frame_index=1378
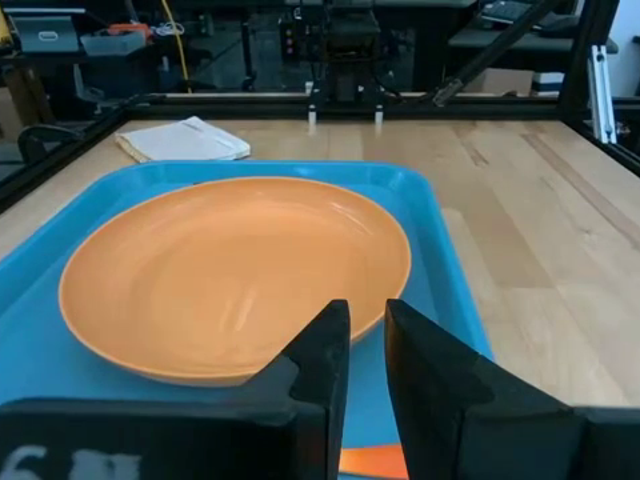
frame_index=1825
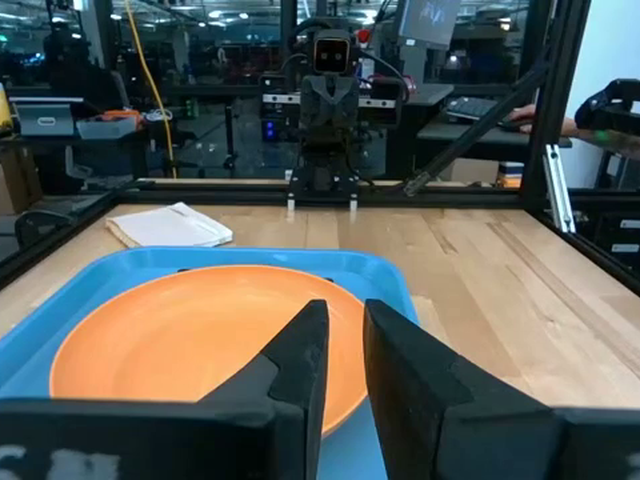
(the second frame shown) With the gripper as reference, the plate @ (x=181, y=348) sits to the left.
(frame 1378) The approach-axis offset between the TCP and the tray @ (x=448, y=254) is 21.9 centimetres.
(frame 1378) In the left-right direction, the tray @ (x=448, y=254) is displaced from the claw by 8.6 centimetres right.
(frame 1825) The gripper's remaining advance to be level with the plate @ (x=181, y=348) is 23.2 centimetres.
